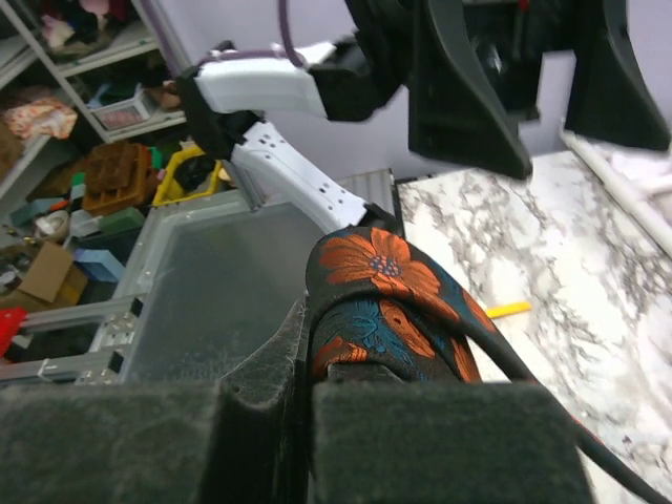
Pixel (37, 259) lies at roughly 1703 mm from the camera.
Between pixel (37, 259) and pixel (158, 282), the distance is 1266 mm.
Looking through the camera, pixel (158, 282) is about 817 mm away.
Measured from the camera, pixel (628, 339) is 525 mm away.
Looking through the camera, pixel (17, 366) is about 710 mm away.
